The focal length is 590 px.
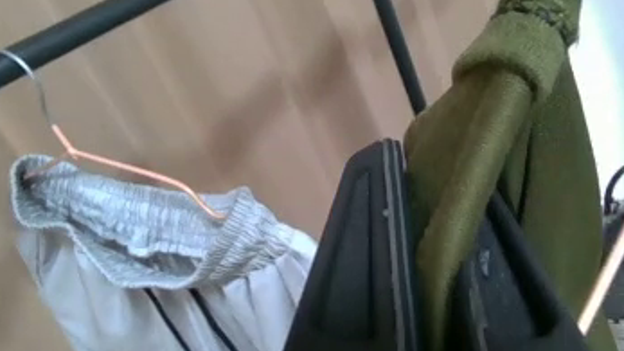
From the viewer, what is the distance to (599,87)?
1.193 metres

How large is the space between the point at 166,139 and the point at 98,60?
0.114 metres

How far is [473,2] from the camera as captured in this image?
40.54 inches

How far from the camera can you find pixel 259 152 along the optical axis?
0.781m

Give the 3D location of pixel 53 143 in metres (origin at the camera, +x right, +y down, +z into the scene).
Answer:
(-0.265, -0.033, 0.623)

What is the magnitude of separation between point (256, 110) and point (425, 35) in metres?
0.354

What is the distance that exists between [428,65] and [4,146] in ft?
2.124

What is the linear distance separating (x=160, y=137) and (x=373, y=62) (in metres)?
0.352

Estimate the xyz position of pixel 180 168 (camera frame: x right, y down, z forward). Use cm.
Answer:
(-15.6, -0.9, 71.4)

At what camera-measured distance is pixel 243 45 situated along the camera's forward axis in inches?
29.12

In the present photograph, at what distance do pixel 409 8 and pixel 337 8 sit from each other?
0.161m

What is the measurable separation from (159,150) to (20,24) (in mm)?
188

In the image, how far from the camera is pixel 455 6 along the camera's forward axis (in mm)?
996

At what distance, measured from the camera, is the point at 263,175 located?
2.591 feet

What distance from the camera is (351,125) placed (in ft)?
2.874

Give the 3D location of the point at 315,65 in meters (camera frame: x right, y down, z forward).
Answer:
(0.006, -0.153, 0.816)

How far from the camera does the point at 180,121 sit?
2.307 feet

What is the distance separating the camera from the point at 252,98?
759 mm
